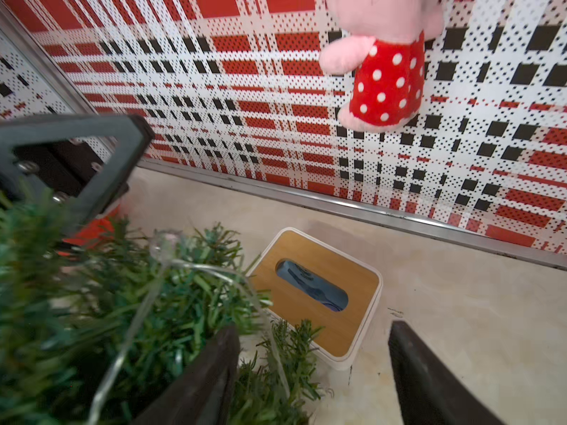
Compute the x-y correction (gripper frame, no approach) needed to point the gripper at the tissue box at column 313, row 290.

right 0.003 metres, down 0.155 metres

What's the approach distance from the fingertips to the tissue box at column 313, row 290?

approx. 0.186 metres

